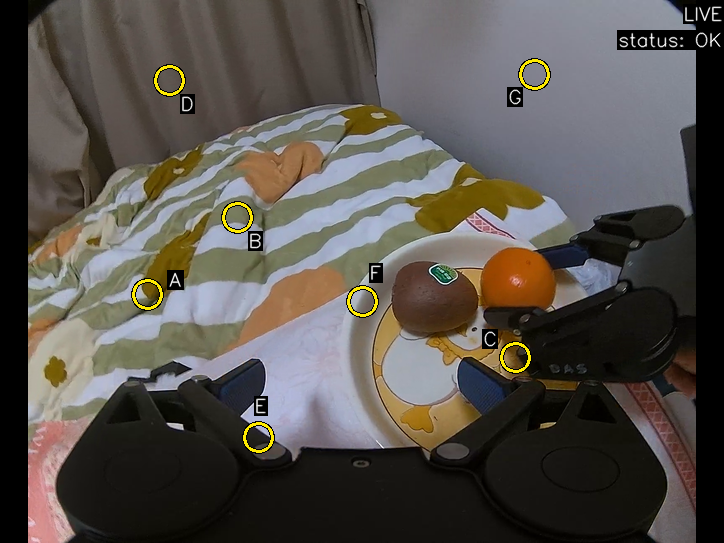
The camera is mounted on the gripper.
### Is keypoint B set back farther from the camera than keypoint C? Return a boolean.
true

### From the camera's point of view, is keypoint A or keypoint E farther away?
Keypoint A is more distant.

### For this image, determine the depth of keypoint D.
Around 76.5 cm.

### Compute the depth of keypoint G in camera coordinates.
Roughly 49.2 cm.

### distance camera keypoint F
Somewhere near 21.8 cm.

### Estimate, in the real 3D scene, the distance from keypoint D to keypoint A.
Straight line: 84.6 cm.

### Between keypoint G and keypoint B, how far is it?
Looks like 72.3 cm.

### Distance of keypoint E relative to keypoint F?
Best guess: 15.6 cm.

